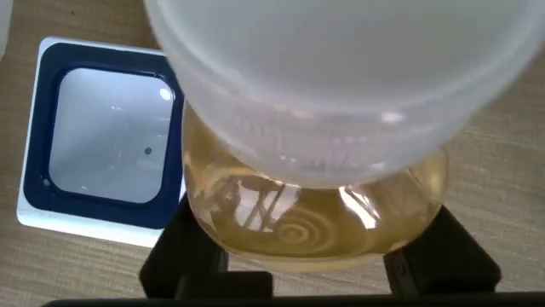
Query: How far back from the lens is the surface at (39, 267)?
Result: Somewhere near 7.0in.
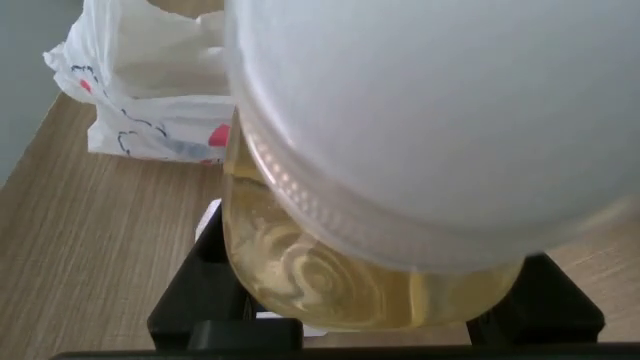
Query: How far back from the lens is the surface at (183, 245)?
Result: Somewhere near 10.0in.
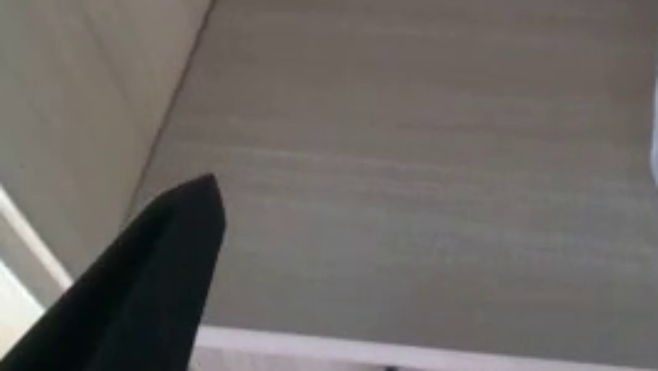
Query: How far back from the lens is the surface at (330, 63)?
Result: Somewhere near 23.0in.
